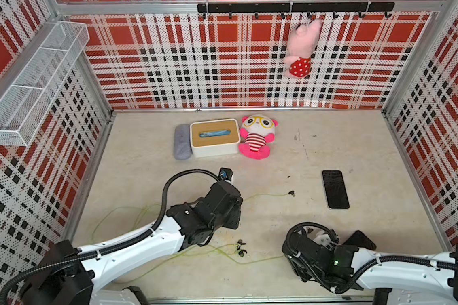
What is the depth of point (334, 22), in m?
0.983
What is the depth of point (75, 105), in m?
1.054
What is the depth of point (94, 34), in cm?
100.1
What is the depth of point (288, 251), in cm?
65.6
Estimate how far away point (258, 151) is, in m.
1.043
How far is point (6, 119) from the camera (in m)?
0.689
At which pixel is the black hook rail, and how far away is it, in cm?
(227, 8), 90.1 cm
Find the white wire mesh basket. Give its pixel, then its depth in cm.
(15, 123), 69.3 cm
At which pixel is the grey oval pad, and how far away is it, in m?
(183, 150), 1.068 m
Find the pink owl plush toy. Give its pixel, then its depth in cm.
(258, 131), 108.1 cm
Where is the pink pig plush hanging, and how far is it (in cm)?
(302, 39), 92.7 cm
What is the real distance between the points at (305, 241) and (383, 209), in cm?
44.1
